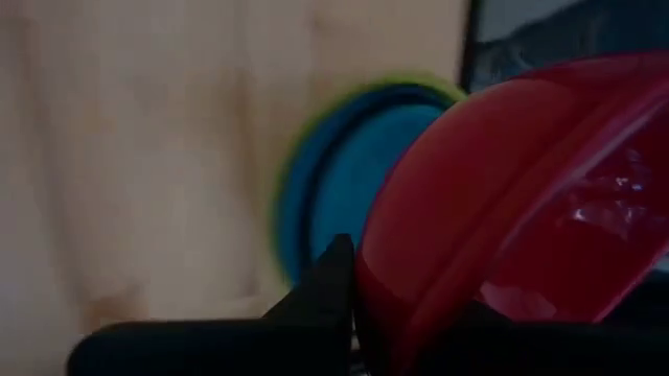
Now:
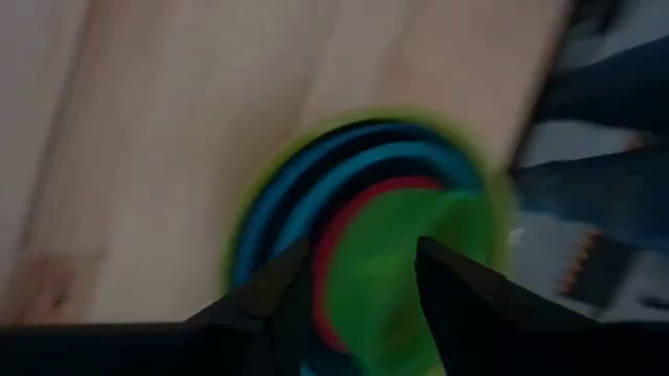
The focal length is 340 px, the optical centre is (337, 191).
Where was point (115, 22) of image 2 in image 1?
[58, 101]
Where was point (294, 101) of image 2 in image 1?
[241, 107]
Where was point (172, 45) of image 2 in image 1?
[116, 101]
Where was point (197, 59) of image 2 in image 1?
[141, 104]
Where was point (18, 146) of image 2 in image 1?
[34, 233]
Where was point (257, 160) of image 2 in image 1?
[230, 168]
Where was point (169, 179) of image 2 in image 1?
[165, 211]
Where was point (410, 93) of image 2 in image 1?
[342, 56]
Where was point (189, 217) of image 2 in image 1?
[194, 234]
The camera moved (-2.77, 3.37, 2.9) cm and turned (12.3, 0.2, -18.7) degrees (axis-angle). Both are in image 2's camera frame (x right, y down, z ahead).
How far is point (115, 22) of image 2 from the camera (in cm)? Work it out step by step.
Match in image 1: (58, 101)
Lens distortion: small
With the camera's turn undone = (58, 101) rotated by (-12.3, -0.2, 18.7) degrees = (102, 95)
Parallax in y = 95 − 22 = 73 px
Pixels from centre = 95 − 191 = -96 px
Depth = (focal length × move down − pixels from centre × move ahead) ÷ parallax = (340 × 3.37 − (-96) × 2.9) ÷ 73 = (1145.8 − (-278.4)) ÷ 73 = 1424.2 ÷ 73 = 19.5 cm
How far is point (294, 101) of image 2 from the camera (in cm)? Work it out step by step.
Match in image 1: (241, 107)
Lens distortion: small
With the camera's turn undone = (241, 107) rotated by (-12.3, -0.2, 18.7) degrees = (263, 155)
Parallax in y = 155 − 101 = 54 px
Pixels from centre = 155 − 191 = -36 px
Depth = (focal length × move down − pixels from centre × move ahead) ÷ parallax = (340 × 3.37 − (-36) × 2.9) ÷ 54 = (1145.8 − (-104.4)) ÷ 54 = 1250.2 ÷ 54 = 23.2 cm
